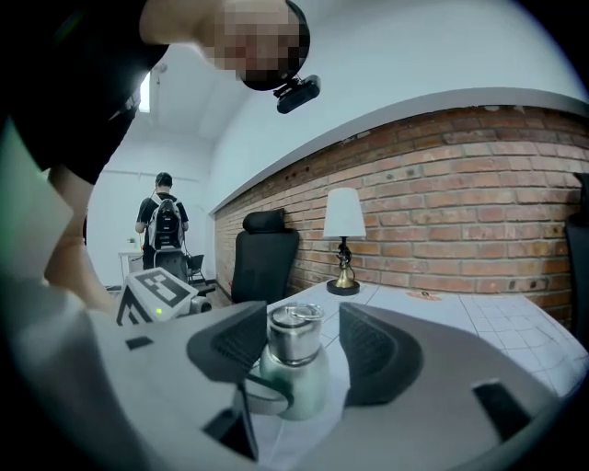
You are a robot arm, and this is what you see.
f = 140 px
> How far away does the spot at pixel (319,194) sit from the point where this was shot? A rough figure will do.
approx. 74 centimetres
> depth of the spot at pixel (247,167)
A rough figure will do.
approx. 113 centimetres
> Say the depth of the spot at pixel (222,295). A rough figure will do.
approx. 204 centimetres
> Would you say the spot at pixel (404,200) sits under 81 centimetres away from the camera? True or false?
true
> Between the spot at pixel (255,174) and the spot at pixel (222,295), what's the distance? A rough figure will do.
approx. 205 centimetres
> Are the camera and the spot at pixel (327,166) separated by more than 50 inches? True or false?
false
